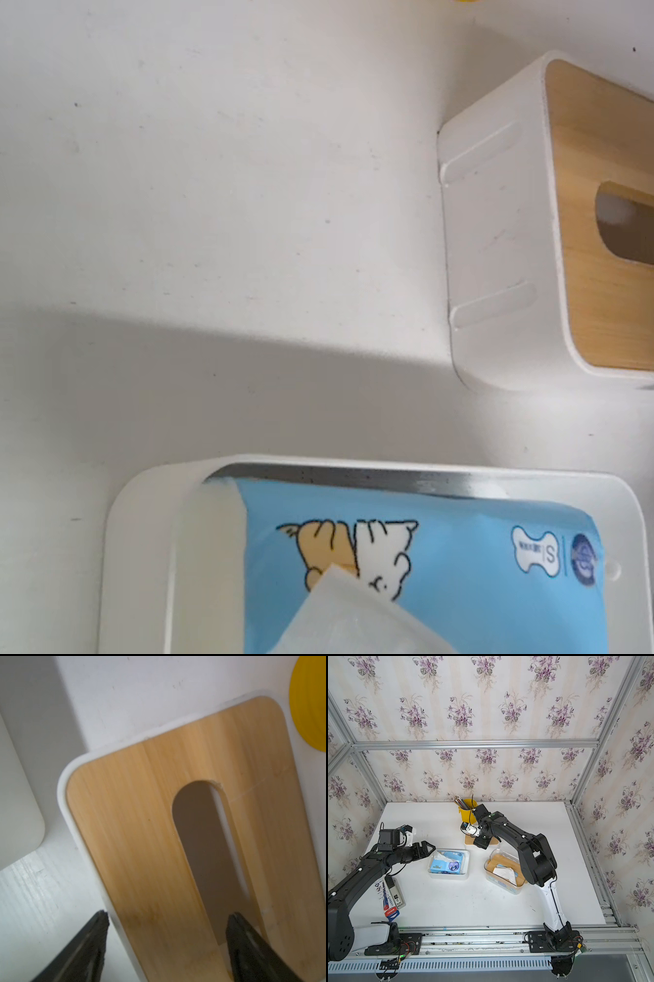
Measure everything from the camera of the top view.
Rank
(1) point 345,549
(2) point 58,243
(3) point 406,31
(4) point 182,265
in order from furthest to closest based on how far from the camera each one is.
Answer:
(3) point 406,31
(4) point 182,265
(2) point 58,243
(1) point 345,549

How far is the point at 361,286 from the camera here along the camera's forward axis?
0.860 feet

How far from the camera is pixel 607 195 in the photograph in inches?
10.55

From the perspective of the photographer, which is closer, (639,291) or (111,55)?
(111,55)

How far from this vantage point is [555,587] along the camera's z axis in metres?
0.187

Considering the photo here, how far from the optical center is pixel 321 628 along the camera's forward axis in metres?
0.138

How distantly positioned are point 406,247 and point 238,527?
0.159m

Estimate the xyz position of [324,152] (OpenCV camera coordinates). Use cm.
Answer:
(-0.2, -6.4, 26.5)

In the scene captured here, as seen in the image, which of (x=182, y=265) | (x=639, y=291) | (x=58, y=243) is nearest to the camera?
(x=58, y=243)

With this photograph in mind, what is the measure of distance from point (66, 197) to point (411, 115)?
157 mm

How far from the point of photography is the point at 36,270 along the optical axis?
0.196 m

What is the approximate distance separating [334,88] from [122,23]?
0.086 metres

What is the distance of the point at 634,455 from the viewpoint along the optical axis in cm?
34.1

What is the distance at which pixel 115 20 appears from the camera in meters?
0.226

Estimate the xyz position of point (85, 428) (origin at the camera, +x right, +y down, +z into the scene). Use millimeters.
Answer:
(-72, 29, 194)

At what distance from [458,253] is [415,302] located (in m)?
0.029

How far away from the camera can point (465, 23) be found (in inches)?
12.98

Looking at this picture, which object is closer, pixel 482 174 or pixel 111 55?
pixel 111 55

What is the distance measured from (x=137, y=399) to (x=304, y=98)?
0.430 feet

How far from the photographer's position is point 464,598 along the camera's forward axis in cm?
17.0

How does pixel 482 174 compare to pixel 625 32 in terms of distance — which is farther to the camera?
pixel 625 32

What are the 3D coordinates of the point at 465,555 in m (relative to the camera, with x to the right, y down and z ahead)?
(0.037, 0.057, 0.173)

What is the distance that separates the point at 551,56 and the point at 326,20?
9.1cm
